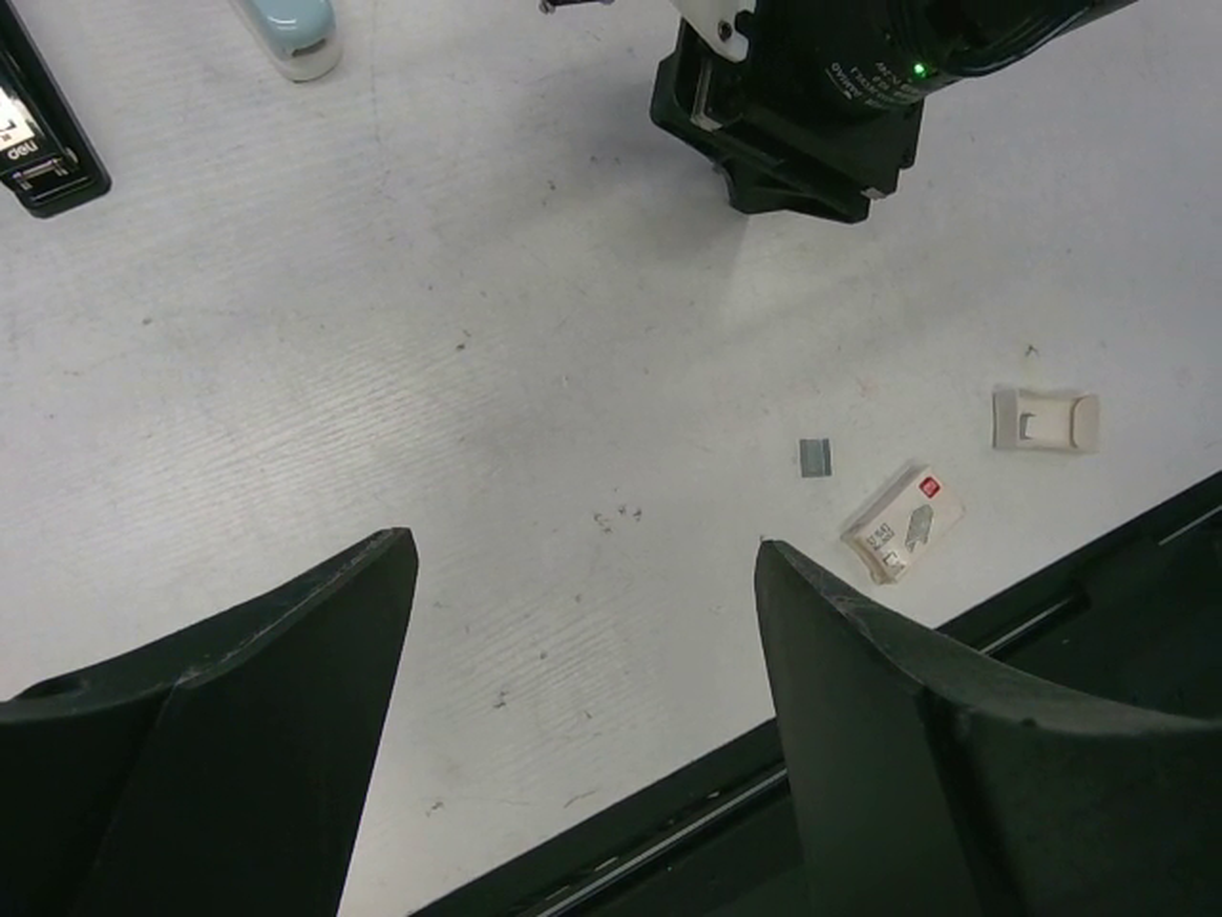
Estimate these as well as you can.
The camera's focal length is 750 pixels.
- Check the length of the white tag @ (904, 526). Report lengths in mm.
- 54 mm
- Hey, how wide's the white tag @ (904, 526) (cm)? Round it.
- 3 cm
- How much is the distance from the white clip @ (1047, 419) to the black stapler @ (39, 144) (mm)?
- 461 mm
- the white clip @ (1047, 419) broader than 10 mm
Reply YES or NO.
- YES
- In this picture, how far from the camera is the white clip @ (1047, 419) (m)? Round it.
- 0.39 m
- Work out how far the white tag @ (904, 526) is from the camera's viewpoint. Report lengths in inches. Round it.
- 14 in
